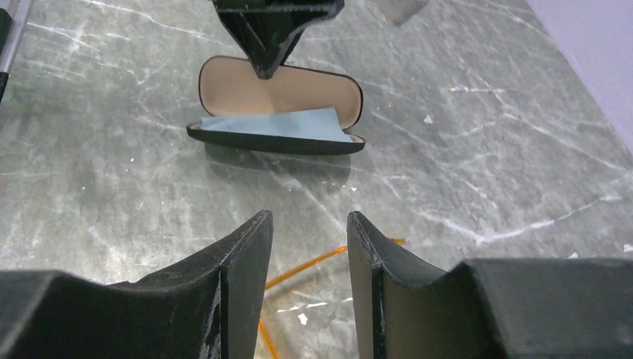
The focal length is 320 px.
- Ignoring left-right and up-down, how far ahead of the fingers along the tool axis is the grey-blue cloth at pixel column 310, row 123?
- 17.2 centimeters
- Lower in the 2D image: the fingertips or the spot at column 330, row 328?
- the spot at column 330, row 328
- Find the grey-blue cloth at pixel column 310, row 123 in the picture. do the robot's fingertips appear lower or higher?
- lower
